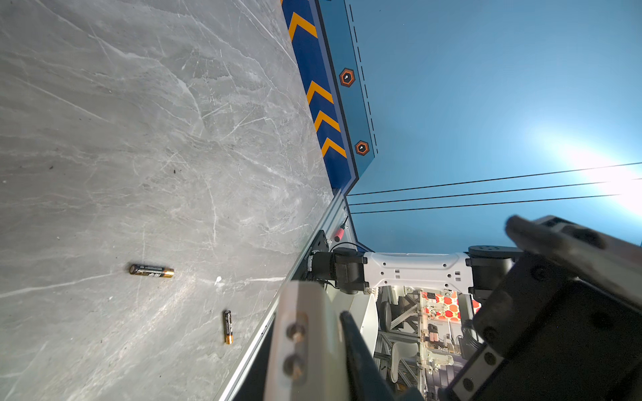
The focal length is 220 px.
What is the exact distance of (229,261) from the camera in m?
0.356

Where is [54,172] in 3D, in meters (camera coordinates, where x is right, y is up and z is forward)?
(-0.227, 0.019, 0.197)

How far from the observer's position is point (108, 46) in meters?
0.240

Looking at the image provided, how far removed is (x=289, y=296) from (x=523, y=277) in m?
0.130

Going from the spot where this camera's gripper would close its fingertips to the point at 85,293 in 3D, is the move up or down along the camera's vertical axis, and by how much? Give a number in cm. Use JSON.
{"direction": "down", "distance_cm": 3.3}

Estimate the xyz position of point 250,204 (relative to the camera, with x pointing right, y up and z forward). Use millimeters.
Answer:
(-111, -13, 407)

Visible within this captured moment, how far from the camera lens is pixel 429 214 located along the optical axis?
2.406ft

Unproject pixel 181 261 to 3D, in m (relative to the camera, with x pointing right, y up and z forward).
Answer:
(-0.168, -0.078, 0.289)

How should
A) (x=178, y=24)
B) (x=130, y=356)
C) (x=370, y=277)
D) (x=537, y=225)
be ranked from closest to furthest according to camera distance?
(x=537, y=225)
(x=130, y=356)
(x=178, y=24)
(x=370, y=277)

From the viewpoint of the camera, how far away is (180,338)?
0.922 ft

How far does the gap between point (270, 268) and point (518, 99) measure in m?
0.667

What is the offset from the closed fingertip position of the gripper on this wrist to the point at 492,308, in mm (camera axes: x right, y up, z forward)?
(102, -8, 32)

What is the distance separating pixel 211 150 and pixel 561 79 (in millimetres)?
726

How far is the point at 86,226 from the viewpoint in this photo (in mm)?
213

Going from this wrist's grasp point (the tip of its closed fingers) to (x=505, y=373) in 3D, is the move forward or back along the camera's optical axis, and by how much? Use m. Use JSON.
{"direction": "forward", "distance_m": 0.028}

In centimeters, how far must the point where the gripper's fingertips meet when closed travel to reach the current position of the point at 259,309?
35.2

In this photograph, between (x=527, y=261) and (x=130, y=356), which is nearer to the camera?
(x=527, y=261)

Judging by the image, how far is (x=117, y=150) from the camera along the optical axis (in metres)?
0.239

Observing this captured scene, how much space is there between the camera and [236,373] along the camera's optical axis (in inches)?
13.85

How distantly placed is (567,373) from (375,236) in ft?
2.497

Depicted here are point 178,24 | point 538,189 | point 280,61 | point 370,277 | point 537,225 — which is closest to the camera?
point 537,225

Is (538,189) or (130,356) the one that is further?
(538,189)

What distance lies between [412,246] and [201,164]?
0.742 metres

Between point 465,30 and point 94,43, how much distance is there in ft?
2.181

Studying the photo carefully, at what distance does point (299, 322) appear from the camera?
0.066 m

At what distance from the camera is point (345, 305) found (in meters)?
0.762

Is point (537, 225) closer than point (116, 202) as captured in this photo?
Yes
